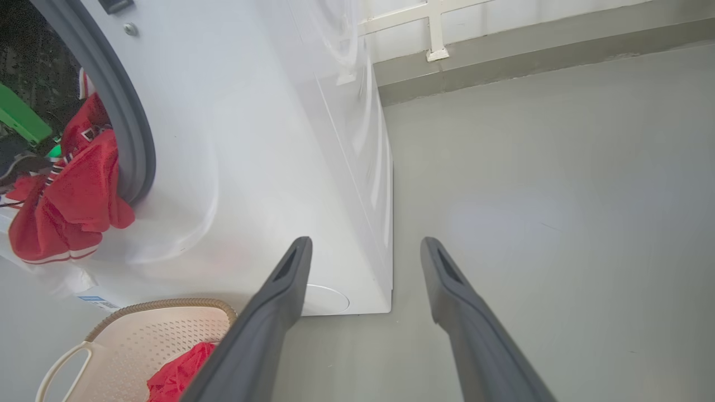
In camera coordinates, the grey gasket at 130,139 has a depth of 22 centimeters.
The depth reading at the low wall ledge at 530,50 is 71 centimeters.
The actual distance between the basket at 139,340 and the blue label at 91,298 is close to 13 centimeters.
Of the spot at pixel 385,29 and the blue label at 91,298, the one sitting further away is the spot at pixel 385,29.
